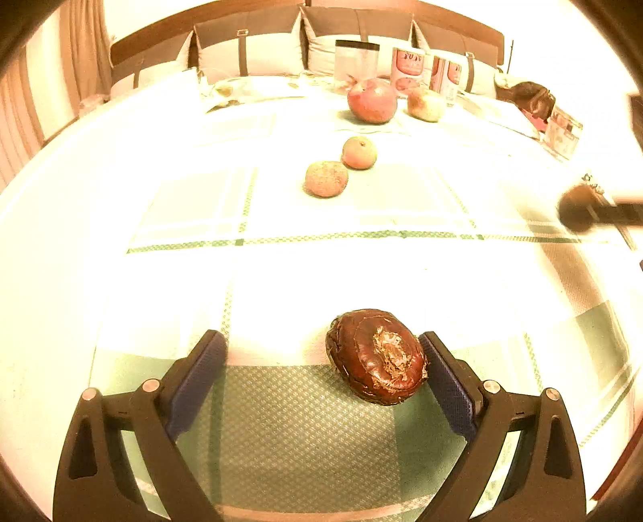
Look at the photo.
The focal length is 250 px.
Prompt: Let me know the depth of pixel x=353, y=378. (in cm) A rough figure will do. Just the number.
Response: 9

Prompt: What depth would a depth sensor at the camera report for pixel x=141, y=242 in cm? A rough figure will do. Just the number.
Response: 16

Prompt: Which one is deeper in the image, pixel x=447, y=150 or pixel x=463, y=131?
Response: pixel x=463, y=131

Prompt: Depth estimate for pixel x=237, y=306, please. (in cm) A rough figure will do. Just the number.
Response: 13

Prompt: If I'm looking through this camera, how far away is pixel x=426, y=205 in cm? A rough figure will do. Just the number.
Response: 18

